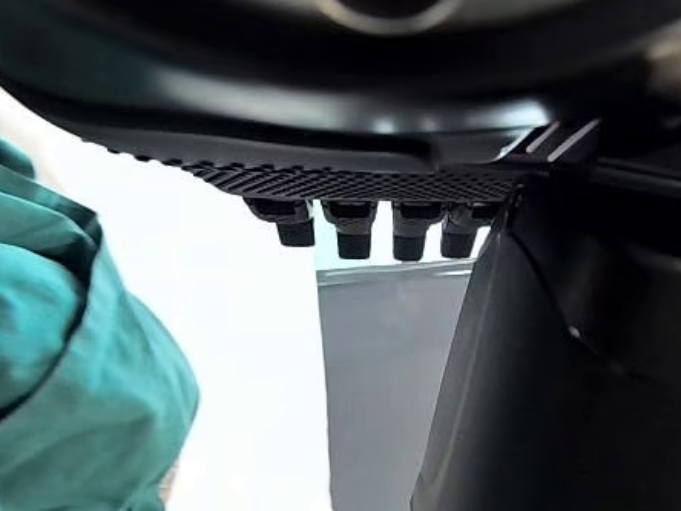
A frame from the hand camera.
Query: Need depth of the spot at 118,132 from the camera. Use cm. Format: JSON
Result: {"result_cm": 6.1}
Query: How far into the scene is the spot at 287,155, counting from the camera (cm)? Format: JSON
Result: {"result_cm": 6.4}
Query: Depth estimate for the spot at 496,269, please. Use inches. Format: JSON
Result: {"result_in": 2.3}
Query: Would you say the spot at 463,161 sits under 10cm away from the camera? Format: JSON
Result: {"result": true}
